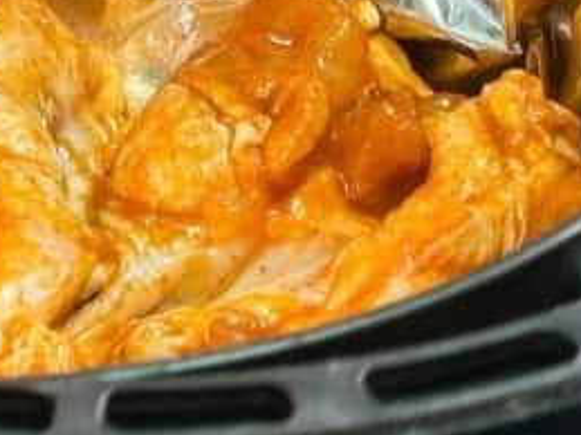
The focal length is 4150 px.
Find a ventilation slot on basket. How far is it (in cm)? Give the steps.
Pixel: (469, 366)
Endpoints: (364, 386), (575, 346)
Span in the image = √((575 - 364)² + (386 - 346)²) = 215 px
Actual span ≈ 2.4 cm
Depth = focal length · actual span / span in the image = 4150 · 2.4 / 215 = 46.3 cm
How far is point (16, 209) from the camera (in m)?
0.609
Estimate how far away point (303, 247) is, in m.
0.623
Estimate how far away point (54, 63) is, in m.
0.646
